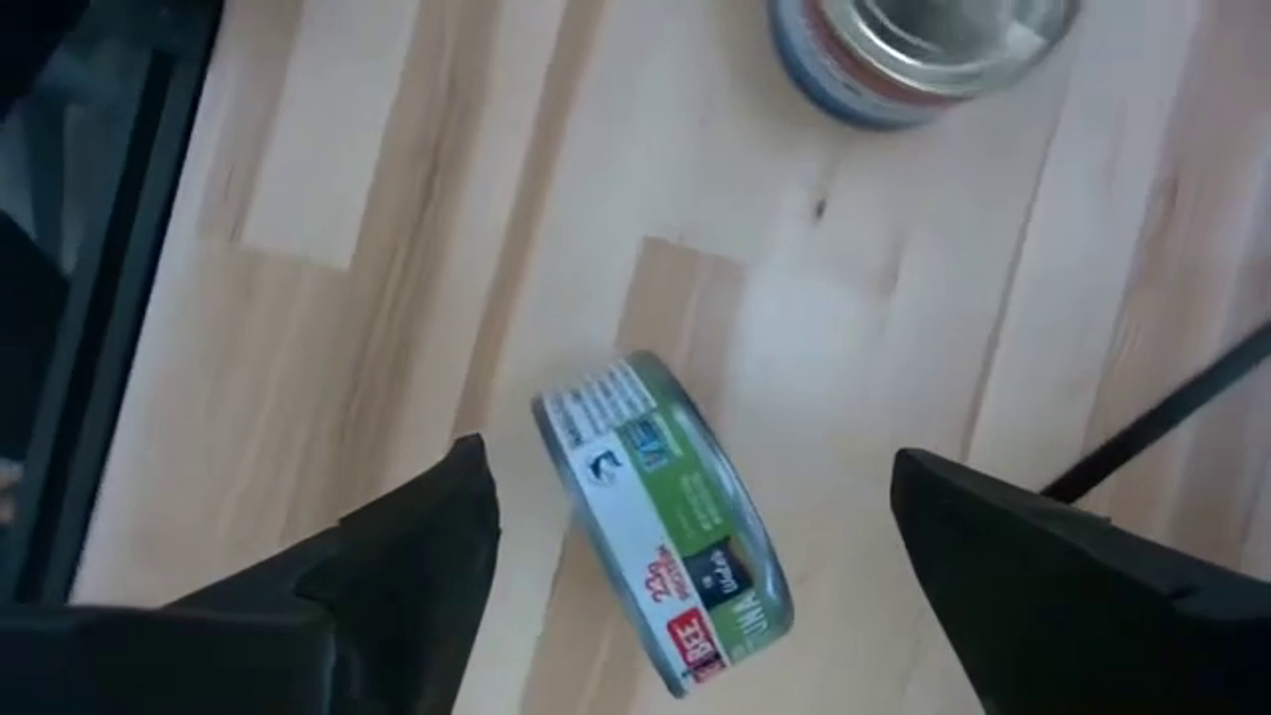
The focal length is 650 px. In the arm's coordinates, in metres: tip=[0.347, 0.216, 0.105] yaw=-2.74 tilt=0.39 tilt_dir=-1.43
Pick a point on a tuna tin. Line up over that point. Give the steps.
Tuna tin: pixel (668, 515)
Going straight down, the gripper lands at: (680, 446)
Gap right in the image ~ -0.004 m
Gap up in the image ~ -0.014 m
Image right, in the arm's axes = (cos(yaw), sin(yaw)) = (cos(-2.74), sin(-2.74)) = (-0.920, -0.391)
Image up, in the arm's axes = (-sin(yaw), cos(yaw)) = (0.391, -0.920)
Move = gap right * image right + gap up * image up = -0.004 * (-0.920, -0.391) + (-0.014) * (0.391, -0.920) = (-0.002, 0.014) m
Target = tip + move = (0.347, 0.216) + (-0.002, 0.014) = (0.345, 0.230) m
Distance to move = sqrt((-0.002)**2 + 0.014**2) = 0.014 m
Already lined up (within 0.02 m)? 0.014 < 0.02, so yes
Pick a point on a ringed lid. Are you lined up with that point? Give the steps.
Ringed lid: pixel (950, 48)
Going straight down, the gripper lands at: (680, 446)
Gap right in the image ~ 0.083 m
Gap up in the image ~ 0.108 m
Image right, in the arm's axes = (cos(yaw), sin(yaw)) = (cos(-2.74), sin(-2.74)) = (-0.920, -0.391)
Image up, in the arm's axes = (-sin(yaw), cos(yaw)) = (0.391, -0.920)
Move = gap right * image right + gap up * image up = 0.083 * (-0.920, -0.391) + 0.108 * (0.391, -0.920) = (-0.034, -0.132) m
Target = tip + move = (0.347, 0.216) + (-0.034, -0.132) = (0.313, 0.084) m
Distance to move = sqrt((-0.034)**2 + (-0.132)**2) = 0.136 m
Lined up (within 0.02 m)? 0.136 >= 0.02, so no
